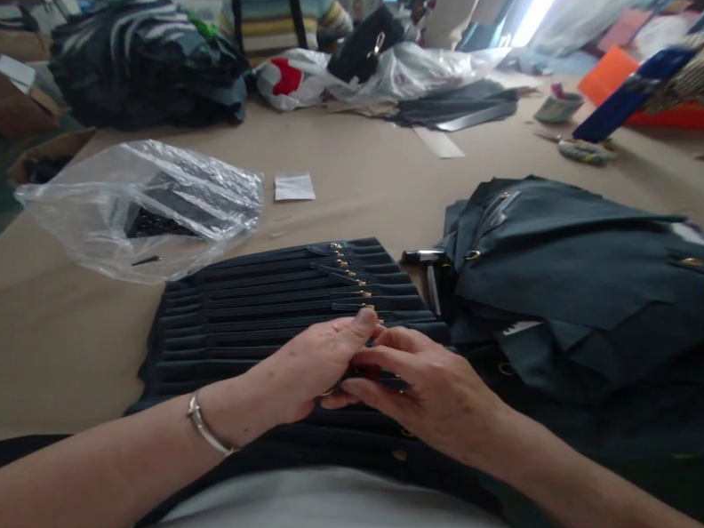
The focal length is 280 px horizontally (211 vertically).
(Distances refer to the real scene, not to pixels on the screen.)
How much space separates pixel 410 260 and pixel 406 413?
0.289 metres

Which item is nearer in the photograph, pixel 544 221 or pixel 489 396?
pixel 489 396

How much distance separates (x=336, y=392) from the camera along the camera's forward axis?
208 mm

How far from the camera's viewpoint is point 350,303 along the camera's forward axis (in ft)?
1.091

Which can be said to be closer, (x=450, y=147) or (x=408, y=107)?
(x=450, y=147)

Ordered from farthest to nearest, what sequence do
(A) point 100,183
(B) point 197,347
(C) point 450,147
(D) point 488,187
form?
(C) point 450,147
(D) point 488,187
(A) point 100,183
(B) point 197,347

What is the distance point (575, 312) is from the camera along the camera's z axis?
12.26 inches

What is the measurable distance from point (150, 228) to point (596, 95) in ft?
4.100

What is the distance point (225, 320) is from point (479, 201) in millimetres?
471

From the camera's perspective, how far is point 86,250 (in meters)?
0.343

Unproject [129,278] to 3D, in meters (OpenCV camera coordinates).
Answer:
(-0.315, 0.027, 0.351)

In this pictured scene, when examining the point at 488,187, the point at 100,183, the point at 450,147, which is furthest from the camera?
the point at 450,147

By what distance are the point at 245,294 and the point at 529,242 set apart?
14.40 inches

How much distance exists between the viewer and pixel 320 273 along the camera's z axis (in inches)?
14.04

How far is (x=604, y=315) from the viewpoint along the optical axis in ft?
0.997

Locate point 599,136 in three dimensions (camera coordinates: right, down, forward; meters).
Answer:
(0.568, -0.392, 0.779)

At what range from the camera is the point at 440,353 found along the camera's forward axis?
212 mm

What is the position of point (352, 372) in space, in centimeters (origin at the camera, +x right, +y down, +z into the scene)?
(-0.1, 12.0, 22.7)

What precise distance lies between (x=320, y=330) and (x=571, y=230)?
377 mm

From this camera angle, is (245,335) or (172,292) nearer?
(245,335)

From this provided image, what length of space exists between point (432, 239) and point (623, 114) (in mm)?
639

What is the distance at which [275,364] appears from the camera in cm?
18.1

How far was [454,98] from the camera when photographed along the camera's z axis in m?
0.854
